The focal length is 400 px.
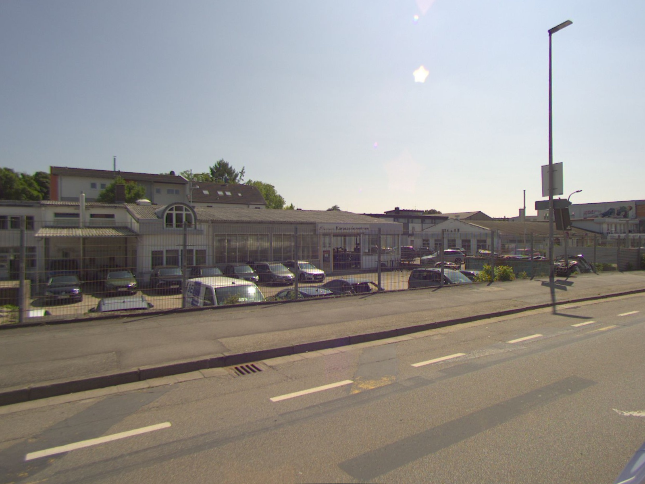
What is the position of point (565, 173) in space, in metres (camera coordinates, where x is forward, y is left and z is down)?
(14.51, -9.09, -2.47)

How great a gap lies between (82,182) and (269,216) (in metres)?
37.7

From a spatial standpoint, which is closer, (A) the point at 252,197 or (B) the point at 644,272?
(B) the point at 644,272

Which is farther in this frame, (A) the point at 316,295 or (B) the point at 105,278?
(A) the point at 316,295

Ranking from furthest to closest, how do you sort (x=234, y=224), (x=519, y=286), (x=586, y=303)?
(x=234, y=224) > (x=519, y=286) > (x=586, y=303)

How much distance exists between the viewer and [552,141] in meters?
14.8

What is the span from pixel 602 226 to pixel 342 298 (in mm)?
85411

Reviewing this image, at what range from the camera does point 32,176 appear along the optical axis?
6824 centimetres

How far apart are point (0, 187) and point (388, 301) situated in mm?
76467

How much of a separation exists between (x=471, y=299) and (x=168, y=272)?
6901mm

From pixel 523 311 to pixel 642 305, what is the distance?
3.46m

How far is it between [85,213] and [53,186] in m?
34.7

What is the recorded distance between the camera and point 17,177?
6615cm

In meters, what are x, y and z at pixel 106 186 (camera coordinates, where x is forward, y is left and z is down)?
(61.49, 32.25, -7.98)

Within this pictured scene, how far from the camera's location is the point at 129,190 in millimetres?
59186

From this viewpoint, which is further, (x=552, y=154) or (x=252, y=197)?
(x=252, y=197)

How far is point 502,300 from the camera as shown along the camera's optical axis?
382 inches

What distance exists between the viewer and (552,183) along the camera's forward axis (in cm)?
1478

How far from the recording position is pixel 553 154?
14.8 metres

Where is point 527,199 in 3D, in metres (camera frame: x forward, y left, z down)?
(30.73, -16.14, -3.23)

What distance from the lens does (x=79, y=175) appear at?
2320 inches

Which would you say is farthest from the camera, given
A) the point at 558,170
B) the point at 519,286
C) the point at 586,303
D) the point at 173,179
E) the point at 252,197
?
the point at 252,197

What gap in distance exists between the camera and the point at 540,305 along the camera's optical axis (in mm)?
9359
